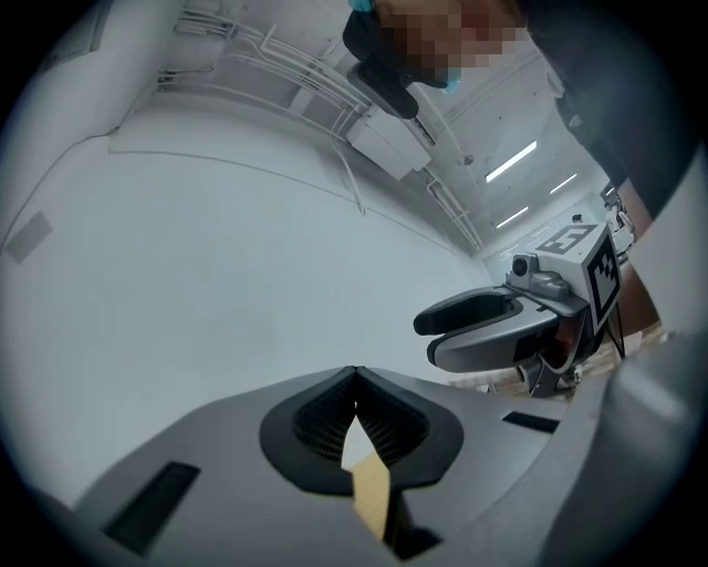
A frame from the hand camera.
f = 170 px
[request] distance from camera to the point at column 335, row 253? I need it in meters. Digits only.
[reply] 0.86
[request] distance from camera to the point at column 356, row 303? I need it in meters. Digits only.
[reply] 0.80
[request] distance from camera to the point at column 472, row 206? I need it in meters. Digits only.
[reply] 3.91
[request] distance from camera to the point at column 404, row 235? I need it in meters. Digits only.
[reply] 1.63
[request] distance from camera to the point at column 454, row 216? I need it in meters. Digits only.
[reply] 2.94
[request] distance from camera to the point at column 461, row 255? I need it in meters. Digits only.
[reply] 3.74
[request] Between the point at column 335, row 253 and the point at column 404, row 235, how far is it? I need it in meters. Digits only.
[reply] 1.03
